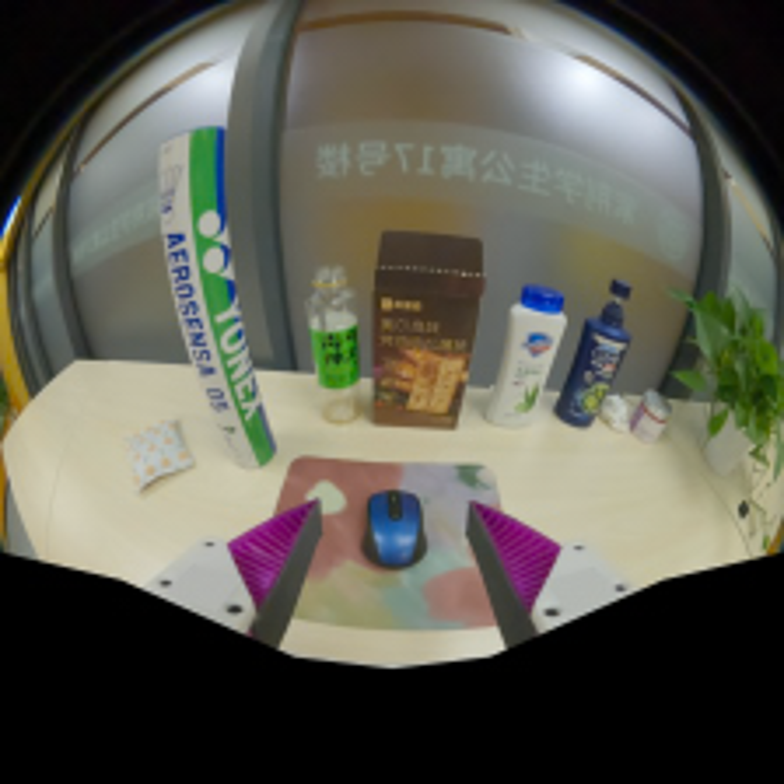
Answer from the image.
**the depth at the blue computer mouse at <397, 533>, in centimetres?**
~25.9 centimetres

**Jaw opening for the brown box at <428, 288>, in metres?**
~0.110 metres

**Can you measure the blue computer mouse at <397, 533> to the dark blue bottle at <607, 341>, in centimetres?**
~35.7 centimetres

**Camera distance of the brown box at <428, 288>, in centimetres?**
~30.8 centimetres

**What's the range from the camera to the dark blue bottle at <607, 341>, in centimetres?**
~33.6 centimetres

